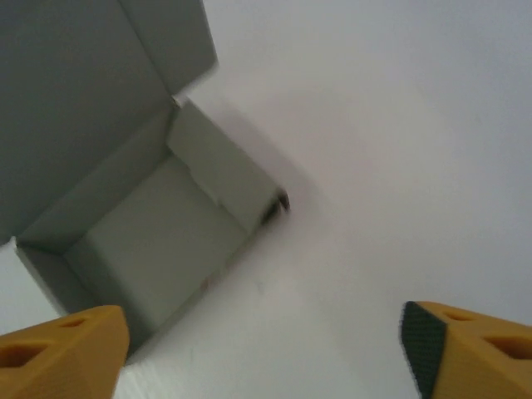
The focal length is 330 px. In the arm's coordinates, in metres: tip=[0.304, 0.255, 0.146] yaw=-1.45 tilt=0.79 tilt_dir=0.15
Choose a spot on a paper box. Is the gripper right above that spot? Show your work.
Paper box: at (158, 241)
Where the gripper would land: (277, 316)
Offset right in the image ≈ -0.085 m
Offset up in the image ≈ 0.052 m
Image right, in the arm's axes = (cos(yaw), sin(yaw)) = (cos(-1.45), sin(-1.45)) = (0.121, -0.993)
Image up, in the arm's axes = (-sin(yaw), cos(yaw)) = (0.993, 0.121)
Move = offset right × image right + offset up × image up = -0.085 × (0.121, -0.993) + 0.052 × (0.993, 0.121) = (0.041, 0.091) m
Target = tip + move = (0.304, 0.255) + (0.041, 0.091) = (0.345, 0.346) m
Length of the move = √(0.041² + 0.091²) = 0.100 m
Lined up (within 0.02 m)? 0.100 ≥ 0.02, so no
